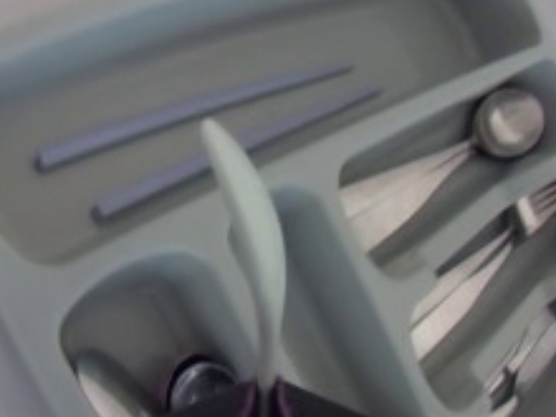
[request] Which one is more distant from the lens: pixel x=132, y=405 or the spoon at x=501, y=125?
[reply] The spoon at x=501, y=125.
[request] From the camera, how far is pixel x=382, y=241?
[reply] 28.6 cm.
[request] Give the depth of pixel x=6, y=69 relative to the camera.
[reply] 17.8 cm.
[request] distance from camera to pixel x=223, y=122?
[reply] 25.5 cm.
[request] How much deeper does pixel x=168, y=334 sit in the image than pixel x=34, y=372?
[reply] 4.9 cm.
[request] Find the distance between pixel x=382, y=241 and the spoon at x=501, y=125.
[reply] 12.8 cm.
